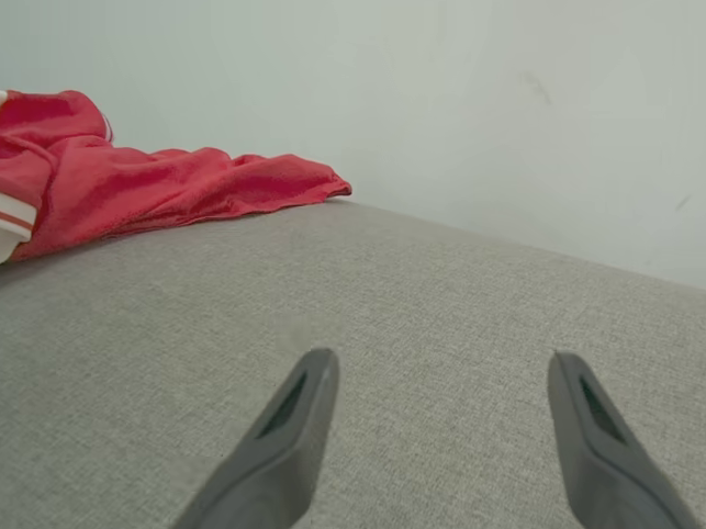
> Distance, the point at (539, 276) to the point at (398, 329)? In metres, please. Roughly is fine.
Somewhere around 0.10 m.
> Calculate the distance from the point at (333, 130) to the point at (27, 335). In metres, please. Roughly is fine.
Around 0.46 m.
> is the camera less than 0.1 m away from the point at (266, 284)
no
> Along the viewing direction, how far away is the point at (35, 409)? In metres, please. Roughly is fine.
Looks like 0.23 m.
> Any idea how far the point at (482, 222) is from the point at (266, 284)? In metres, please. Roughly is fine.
It comes to 0.35 m.
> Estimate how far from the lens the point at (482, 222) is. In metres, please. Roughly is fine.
Close to 0.60 m.
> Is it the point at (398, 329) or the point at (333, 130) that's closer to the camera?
The point at (398, 329) is nearer.
